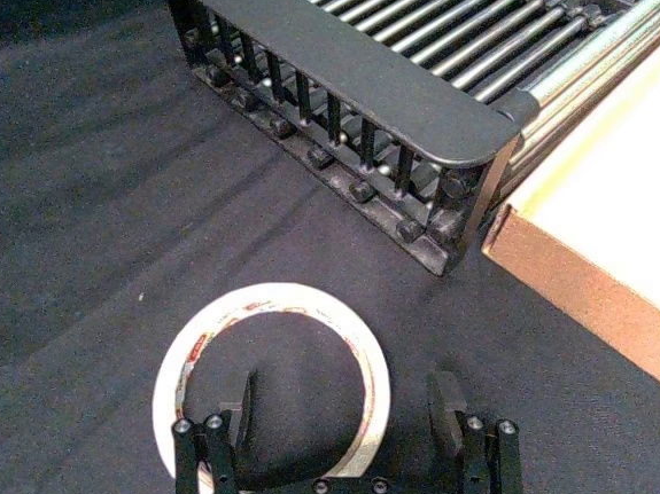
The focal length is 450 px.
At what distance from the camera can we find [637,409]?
0.176 meters

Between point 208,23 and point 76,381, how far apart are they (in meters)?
0.206

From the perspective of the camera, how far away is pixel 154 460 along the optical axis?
0.172 m

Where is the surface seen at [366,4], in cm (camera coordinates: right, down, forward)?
(2.5, -16.9, 31.3)

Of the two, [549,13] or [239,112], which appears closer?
[239,112]

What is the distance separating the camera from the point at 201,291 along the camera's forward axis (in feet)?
0.693

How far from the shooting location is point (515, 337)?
193mm

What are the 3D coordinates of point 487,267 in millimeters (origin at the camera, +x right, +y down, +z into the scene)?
(74, 10, 212)

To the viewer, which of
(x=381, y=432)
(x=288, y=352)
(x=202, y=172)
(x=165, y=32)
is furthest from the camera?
(x=165, y=32)

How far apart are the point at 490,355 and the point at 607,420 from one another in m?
0.048

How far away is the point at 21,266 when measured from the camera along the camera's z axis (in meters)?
0.222

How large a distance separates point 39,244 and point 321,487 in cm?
19.5

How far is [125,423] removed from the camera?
0.179m

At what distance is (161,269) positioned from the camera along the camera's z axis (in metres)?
0.219

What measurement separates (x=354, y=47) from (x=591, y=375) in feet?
0.526

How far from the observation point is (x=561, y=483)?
0.163 meters

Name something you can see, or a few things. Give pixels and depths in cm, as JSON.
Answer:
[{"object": "white tape", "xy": [271, 381], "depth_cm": 18.8}]

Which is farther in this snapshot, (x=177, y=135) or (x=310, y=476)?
(x=177, y=135)
